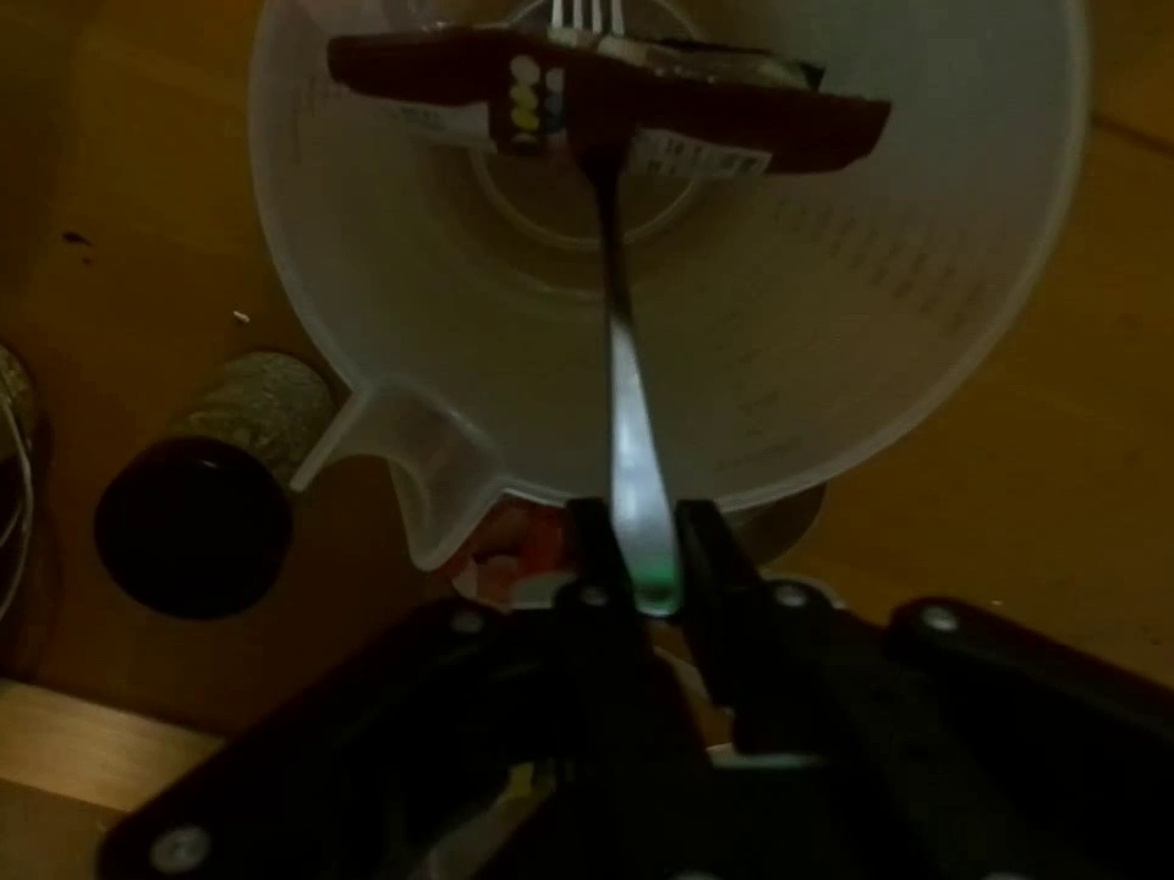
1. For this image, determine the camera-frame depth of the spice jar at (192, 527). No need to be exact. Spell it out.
Twenty-two centimetres.
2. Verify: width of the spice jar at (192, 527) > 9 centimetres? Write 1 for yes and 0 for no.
0
